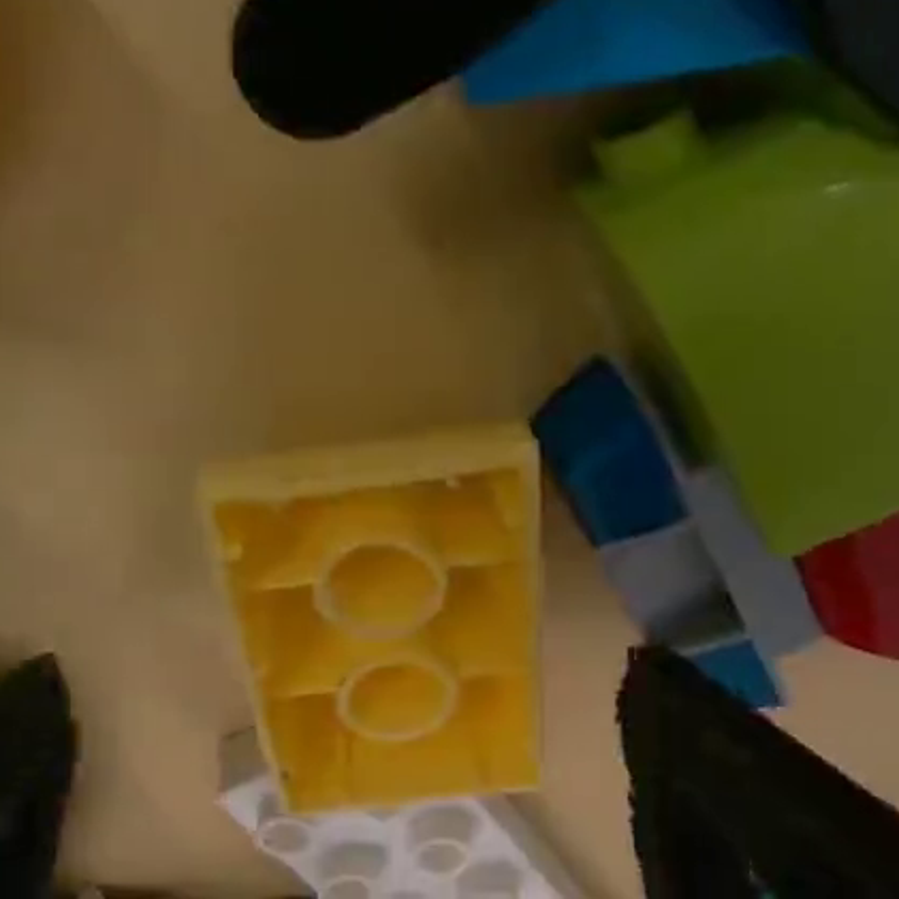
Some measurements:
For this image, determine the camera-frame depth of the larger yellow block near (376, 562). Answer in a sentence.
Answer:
The larger yellow block near (376, 562) is at a depth of 9 centimetres.
